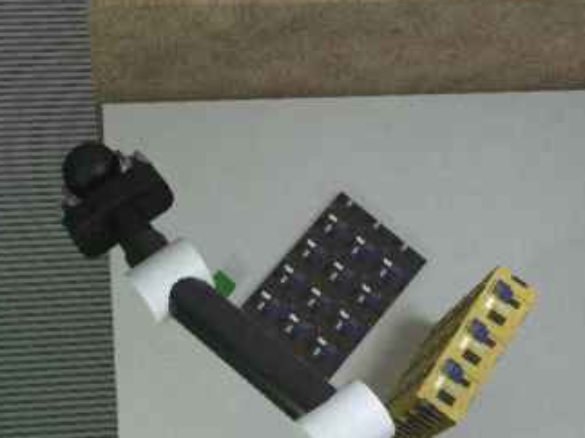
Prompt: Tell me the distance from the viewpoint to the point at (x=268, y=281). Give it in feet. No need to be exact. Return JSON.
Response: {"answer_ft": 5}

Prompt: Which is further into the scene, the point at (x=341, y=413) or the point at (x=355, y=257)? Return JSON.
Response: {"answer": "point at (x=355, y=257)"}

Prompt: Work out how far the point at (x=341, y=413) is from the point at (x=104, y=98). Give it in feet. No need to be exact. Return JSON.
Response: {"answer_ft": 3}

